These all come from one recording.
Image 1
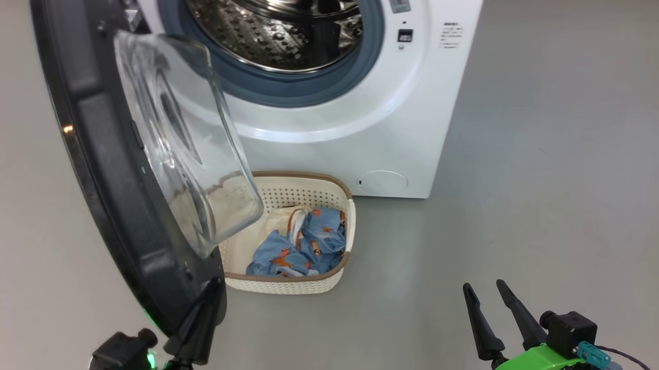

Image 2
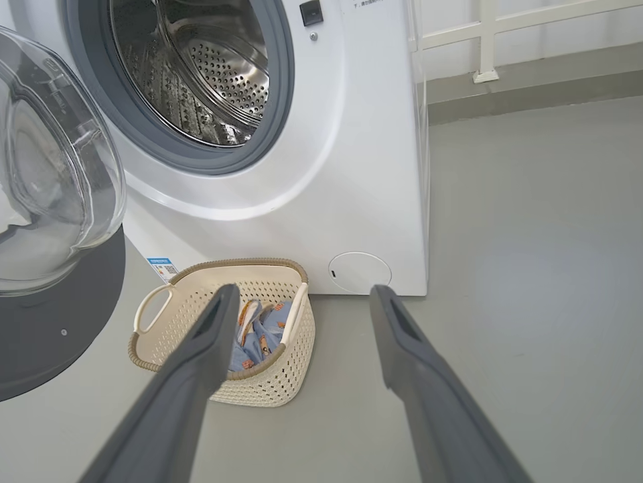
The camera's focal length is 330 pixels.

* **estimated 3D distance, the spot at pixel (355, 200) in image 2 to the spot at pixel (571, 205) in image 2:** 49 cm.
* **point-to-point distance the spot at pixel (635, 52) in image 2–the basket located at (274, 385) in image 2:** 134 cm.
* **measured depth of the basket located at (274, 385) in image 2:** 44 cm.
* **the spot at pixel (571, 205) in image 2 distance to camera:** 69 cm.
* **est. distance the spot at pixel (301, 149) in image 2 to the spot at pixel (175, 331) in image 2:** 40 cm.
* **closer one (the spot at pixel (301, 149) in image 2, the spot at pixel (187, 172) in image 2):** The spot at pixel (301, 149) in image 2.
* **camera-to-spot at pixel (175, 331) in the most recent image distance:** 59 cm.
